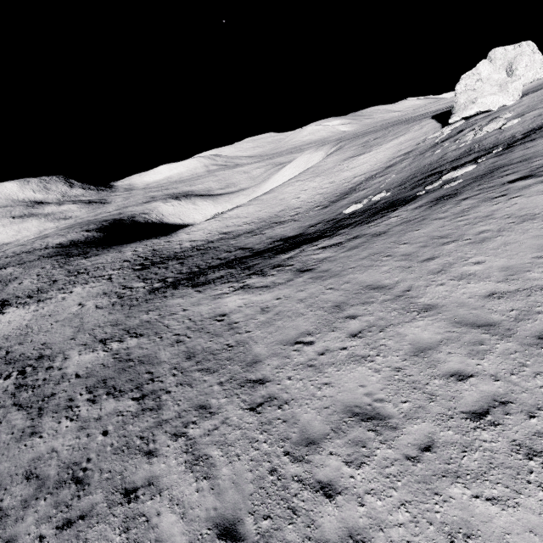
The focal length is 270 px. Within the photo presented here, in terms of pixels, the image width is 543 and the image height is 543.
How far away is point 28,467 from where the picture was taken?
33.1ft

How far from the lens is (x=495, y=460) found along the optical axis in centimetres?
518

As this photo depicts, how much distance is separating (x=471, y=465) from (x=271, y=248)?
2256 cm

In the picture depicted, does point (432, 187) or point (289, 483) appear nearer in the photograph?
point (289, 483)

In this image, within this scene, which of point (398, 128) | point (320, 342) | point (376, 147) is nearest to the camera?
point (320, 342)

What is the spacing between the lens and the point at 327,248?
60.8 ft

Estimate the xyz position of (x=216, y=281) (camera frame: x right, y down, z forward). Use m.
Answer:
(-4.59, 0.82, 22.78)

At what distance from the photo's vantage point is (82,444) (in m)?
10.2

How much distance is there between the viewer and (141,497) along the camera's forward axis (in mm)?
7496

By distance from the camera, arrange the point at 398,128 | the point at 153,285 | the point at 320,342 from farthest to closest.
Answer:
the point at 398,128, the point at 153,285, the point at 320,342

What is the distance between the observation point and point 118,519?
717 centimetres

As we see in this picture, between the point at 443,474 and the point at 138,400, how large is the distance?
10.9m

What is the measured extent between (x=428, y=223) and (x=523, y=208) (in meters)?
3.65

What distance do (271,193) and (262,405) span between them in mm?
52679

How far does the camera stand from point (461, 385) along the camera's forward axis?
6.60 metres

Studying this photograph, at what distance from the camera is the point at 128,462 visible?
870 cm

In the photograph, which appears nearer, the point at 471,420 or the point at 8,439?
the point at 471,420

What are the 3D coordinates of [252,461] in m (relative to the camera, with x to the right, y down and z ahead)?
(-0.50, 5.03, 7.17)

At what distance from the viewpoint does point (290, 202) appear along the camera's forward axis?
48219 millimetres

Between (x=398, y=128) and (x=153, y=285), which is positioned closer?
(x=153, y=285)

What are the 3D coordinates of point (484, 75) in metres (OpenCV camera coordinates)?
(26.89, -24.65, 34.22)

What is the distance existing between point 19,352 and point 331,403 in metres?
26.1

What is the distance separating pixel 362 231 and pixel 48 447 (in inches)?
760
